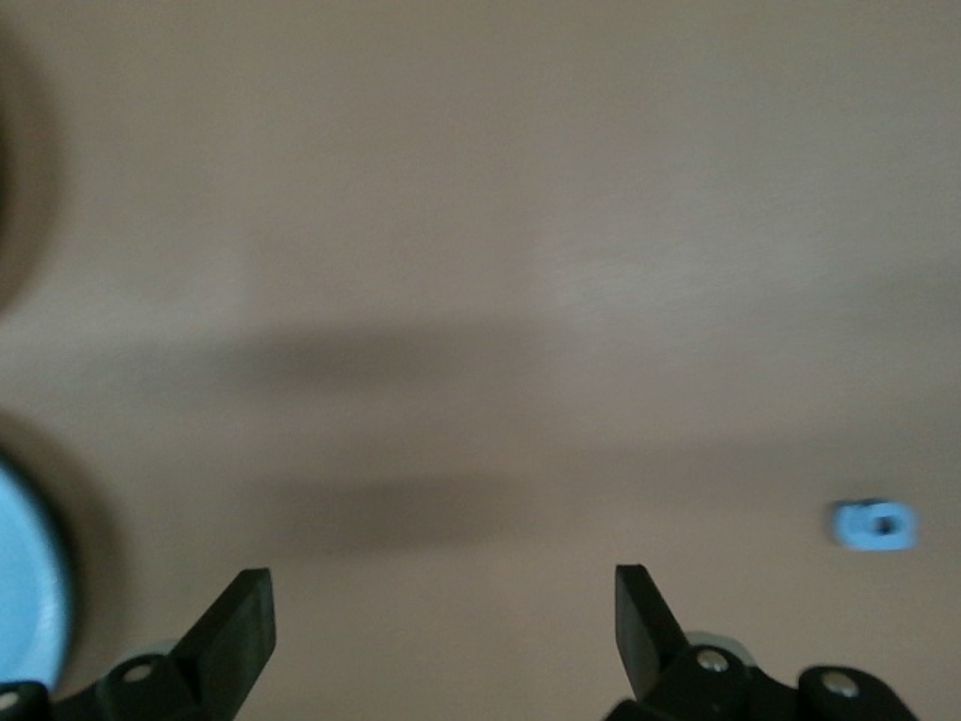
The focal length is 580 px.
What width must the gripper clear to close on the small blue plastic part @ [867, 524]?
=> 1.0 inches.
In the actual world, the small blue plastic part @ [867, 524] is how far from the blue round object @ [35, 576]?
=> 16.2 inches.
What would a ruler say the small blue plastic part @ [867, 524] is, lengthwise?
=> 1.5 inches.
